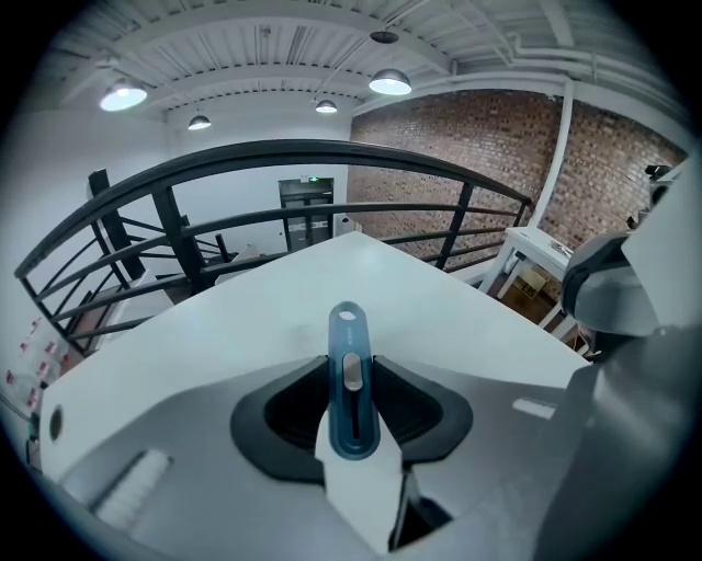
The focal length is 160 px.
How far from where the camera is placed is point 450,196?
8.448 feet

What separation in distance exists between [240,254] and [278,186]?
108.00 inches

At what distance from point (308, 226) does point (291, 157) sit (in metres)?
6.540

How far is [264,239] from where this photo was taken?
5641 mm

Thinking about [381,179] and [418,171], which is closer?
[418,171]

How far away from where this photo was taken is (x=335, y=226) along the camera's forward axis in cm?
720.5

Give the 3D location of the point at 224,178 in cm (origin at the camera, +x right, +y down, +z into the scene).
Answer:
(-387.4, -308.3, 389.2)

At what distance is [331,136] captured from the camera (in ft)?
15.327

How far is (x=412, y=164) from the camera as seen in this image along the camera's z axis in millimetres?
618

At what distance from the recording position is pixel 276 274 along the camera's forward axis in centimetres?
26.8

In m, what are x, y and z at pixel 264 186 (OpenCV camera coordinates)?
(-2.852, -3.048, 4.744)

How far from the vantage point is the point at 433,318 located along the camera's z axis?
21.4 cm

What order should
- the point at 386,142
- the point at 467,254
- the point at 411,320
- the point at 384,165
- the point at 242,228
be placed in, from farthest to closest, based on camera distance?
the point at 242,228, the point at 386,142, the point at 467,254, the point at 384,165, the point at 411,320

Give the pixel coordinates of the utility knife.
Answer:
(351, 384)

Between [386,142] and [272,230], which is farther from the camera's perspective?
[272,230]

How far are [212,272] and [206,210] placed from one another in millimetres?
5803

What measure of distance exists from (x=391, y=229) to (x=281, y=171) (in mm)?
4057

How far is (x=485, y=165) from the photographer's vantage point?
5.919 ft
